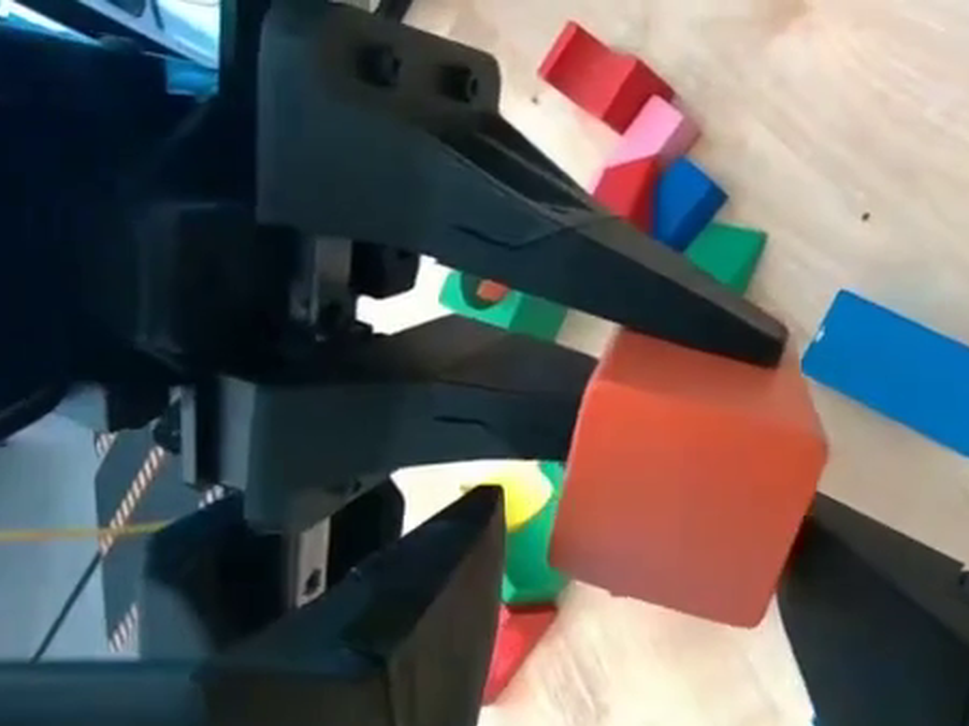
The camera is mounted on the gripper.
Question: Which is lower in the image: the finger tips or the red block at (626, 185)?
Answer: the finger tips

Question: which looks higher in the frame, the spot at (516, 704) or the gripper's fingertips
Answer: the gripper's fingertips

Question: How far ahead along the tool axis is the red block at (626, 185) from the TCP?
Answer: roughly 21.4 centimetres

